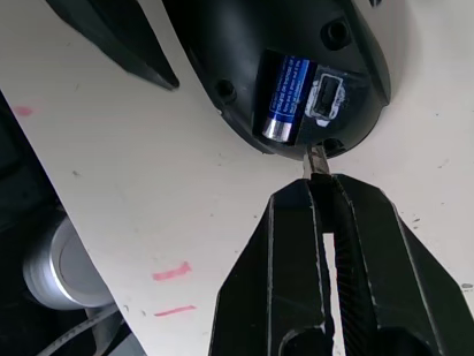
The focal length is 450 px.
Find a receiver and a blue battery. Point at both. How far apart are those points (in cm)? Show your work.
Receiver: at (312, 163), depth ≈ 13.4 cm
Blue battery: at (285, 98), depth ≈ 14.7 cm
Difference in the image plane ≈ 2.2 cm
Depth difference = 14.7 − 13.4 = 1.3 cm
Distance = √(difference in the image plane² + depth difference²) = √(2.2² + 1.3²) = 2.6 cm
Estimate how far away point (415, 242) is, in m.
0.072
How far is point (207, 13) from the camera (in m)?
0.145
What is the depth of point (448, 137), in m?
0.168
